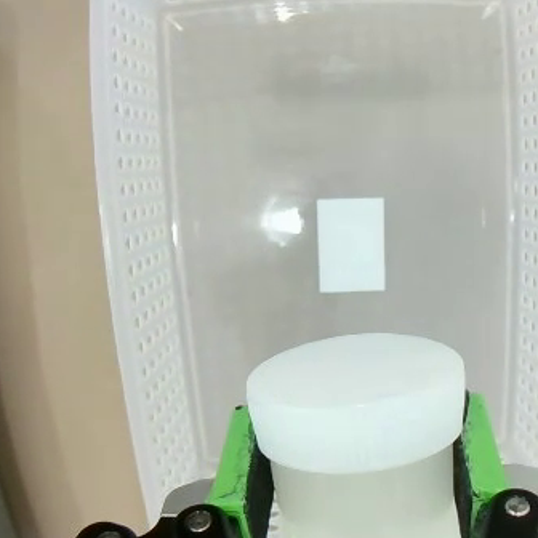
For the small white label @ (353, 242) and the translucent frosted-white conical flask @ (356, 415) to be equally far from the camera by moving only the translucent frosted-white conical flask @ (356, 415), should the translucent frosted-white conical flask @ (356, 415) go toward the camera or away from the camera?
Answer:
away from the camera
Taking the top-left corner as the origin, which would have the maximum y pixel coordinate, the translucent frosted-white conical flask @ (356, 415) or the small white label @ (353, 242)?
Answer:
the translucent frosted-white conical flask
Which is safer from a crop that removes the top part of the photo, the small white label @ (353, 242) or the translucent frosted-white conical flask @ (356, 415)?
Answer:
the translucent frosted-white conical flask
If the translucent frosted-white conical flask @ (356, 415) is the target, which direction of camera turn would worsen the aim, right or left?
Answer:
left
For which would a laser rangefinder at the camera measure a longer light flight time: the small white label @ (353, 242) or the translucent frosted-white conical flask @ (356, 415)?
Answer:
the small white label
